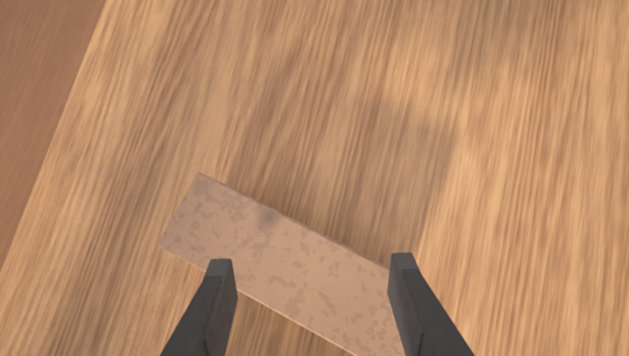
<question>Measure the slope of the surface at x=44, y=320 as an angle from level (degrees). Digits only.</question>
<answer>0</answer>
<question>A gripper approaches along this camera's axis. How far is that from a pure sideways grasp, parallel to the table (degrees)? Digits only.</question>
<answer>79</answer>
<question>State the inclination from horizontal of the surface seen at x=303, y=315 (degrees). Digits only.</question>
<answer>0</answer>
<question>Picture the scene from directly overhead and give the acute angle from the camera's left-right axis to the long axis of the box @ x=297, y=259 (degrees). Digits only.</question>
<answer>27</answer>
